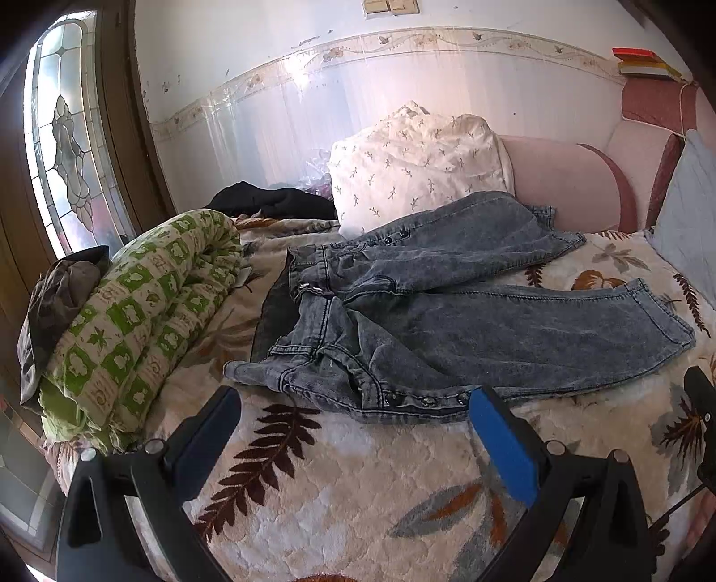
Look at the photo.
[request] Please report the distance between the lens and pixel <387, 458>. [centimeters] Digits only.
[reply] 19.6
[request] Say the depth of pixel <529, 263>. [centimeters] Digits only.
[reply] 36.7
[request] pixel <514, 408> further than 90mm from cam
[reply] yes
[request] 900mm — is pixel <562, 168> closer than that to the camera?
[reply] yes
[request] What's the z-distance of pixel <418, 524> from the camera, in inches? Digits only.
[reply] 5.8
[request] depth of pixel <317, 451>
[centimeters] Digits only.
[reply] 21.1
